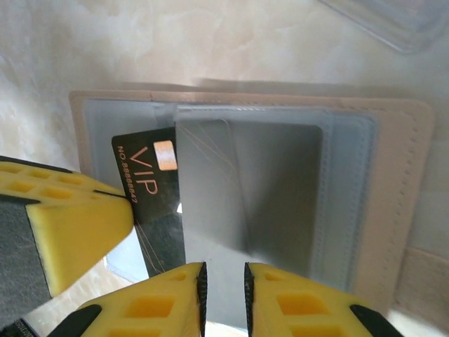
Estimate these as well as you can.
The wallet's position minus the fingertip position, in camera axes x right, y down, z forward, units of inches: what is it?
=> (1.0, -1.2, 0.0)
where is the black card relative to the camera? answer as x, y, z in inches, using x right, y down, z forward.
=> (-1.2, -0.3, 4.3)
